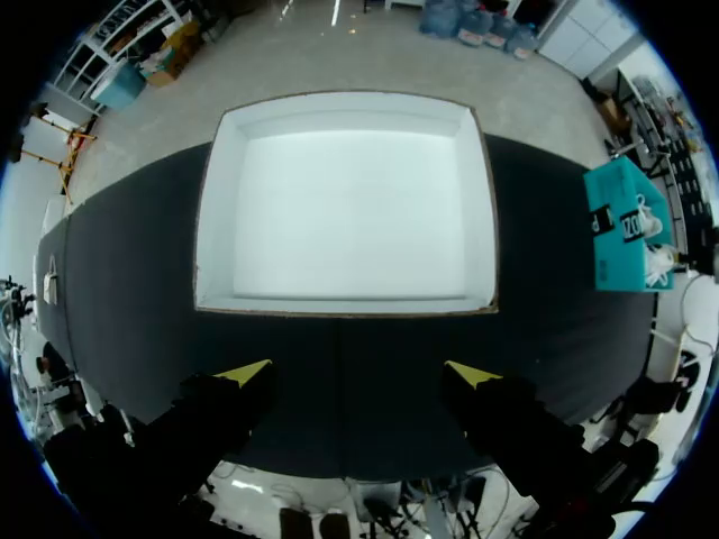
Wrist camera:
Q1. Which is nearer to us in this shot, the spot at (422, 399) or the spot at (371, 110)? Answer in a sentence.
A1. Between the spot at (422, 399) and the spot at (371, 110), the one closer to the camera is the spot at (371, 110).

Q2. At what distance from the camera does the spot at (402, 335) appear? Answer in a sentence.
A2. The camera sees the spot at (402, 335) at a depth of 35.0 cm.

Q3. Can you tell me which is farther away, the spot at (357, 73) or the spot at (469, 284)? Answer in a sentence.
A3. As for the spot at (357, 73) and the spot at (469, 284), the farther away is the spot at (357, 73).

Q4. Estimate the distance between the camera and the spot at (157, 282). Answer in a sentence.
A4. The spot at (157, 282) is at a depth of 35.0 cm.

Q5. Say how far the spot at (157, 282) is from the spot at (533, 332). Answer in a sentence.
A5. From the spot at (157, 282) to the spot at (533, 332) it is 73.8 cm.

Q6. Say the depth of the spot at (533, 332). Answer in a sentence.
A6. The estimated depth of the spot at (533, 332) from the camera is 35.0 cm.

